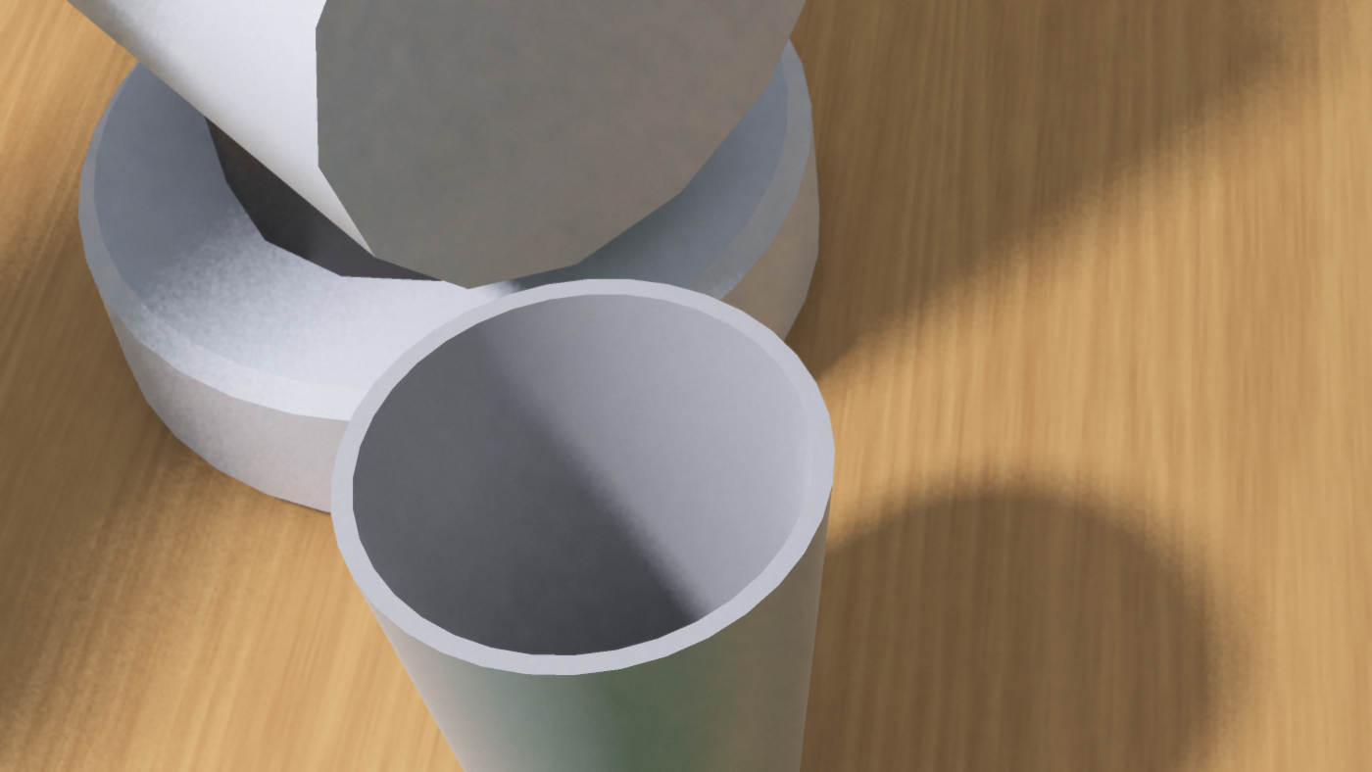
What's the straight distance from the cup @ column 596, row 530 over to pixel column 1031, row 481, in mm?
around 87 millimetres
hey which is further back, the cup @ column 596, row 530 or pixel column 1109, row 254
pixel column 1109, row 254
Give an estimate of the distance between pixel column 483, row 97 and pixel column 480, row 559. Measure in mm.
around 70 millimetres
Let me check the distance from pixel column 506, row 575 to pixel column 1092, row 442. Measure in mm.
around 115 millimetres
distance from camera to pixel column 483, row 97, in mm?
around 372 millimetres
